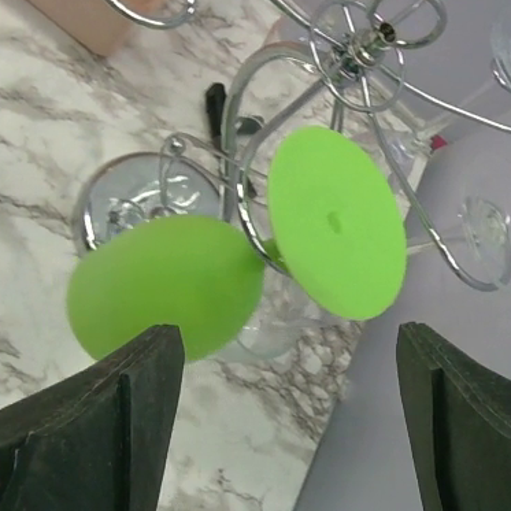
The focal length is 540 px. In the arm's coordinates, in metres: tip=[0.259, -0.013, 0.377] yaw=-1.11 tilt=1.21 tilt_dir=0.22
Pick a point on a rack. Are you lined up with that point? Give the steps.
Rack: at (352, 45)
Going straight down, the gripper lands at: (70, 389)
Gap right in the image ≈ 0.055 m
Gap up in the image ≈ 0.141 m
Image right, in the arm's axes = (cos(yaw), sin(yaw)) = (cos(-1.11), sin(-1.11)) = (0.445, -0.896)
Image up, in the arm's axes = (-sin(yaw), cos(yaw)) = (0.896, 0.445)
Move = gap right × image right + gap up × image up = 0.055 × (0.445, -0.896) + 0.141 × (0.896, 0.445) = (0.151, 0.013) m
Target = tip + move = (0.259, -0.013) + (0.151, 0.013) = (0.410, 0.000) m
Length of the move = √(0.151² + 0.013²) = 0.152 m
Lined up (within 0.02 m)? 0.152 ≥ 0.02, so no
